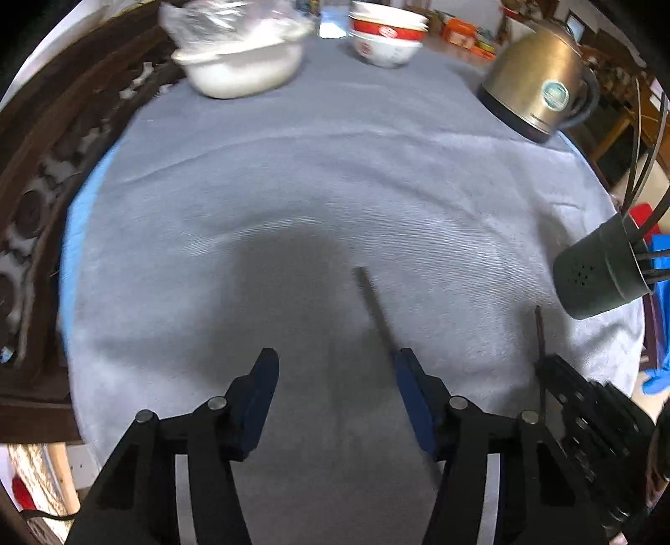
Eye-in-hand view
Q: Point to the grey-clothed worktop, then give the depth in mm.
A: (293, 176), 199 millimeters
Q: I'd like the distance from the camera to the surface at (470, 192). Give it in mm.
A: I'd say 206 millimeters.
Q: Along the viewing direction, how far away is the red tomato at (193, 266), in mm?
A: I'd need a view that shows the red tomato, and this one doesn't.
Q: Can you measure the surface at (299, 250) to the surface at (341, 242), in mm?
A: It comes to 30 millimeters.
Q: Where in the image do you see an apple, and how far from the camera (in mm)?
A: I don't see the apple anywhere in the frame.
